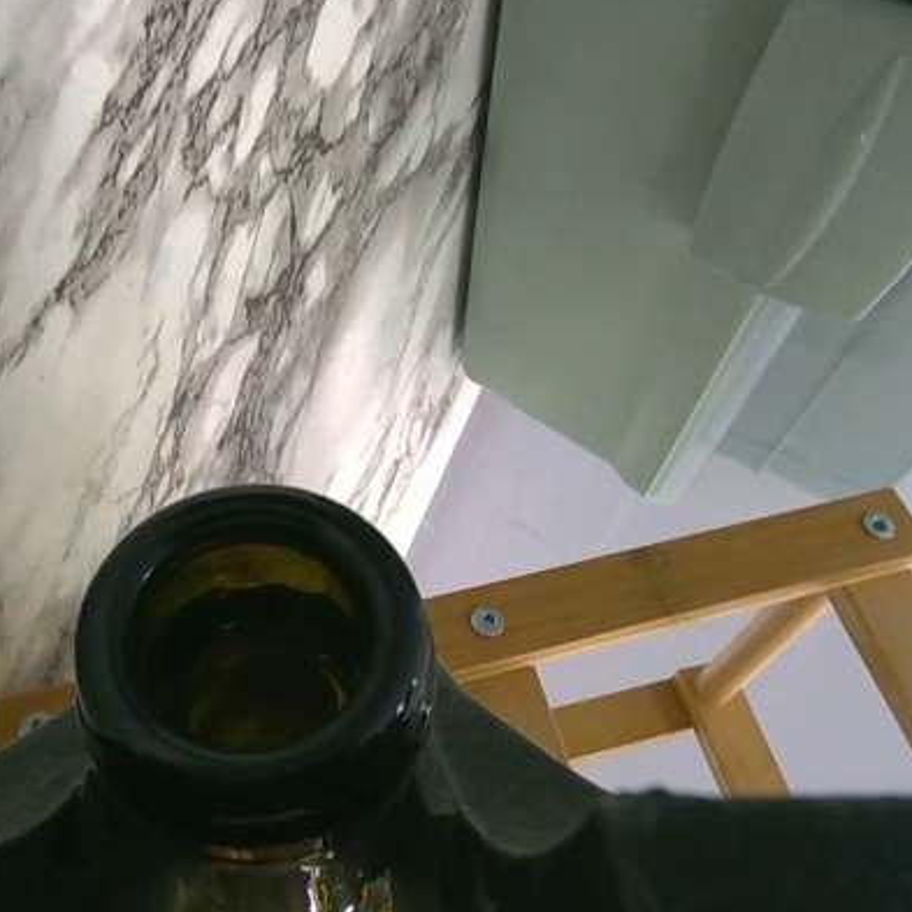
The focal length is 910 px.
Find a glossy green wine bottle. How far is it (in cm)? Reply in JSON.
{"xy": [258, 669], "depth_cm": 11.8}
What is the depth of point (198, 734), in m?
0.110
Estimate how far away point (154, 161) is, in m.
0.166
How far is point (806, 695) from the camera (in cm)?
53.5
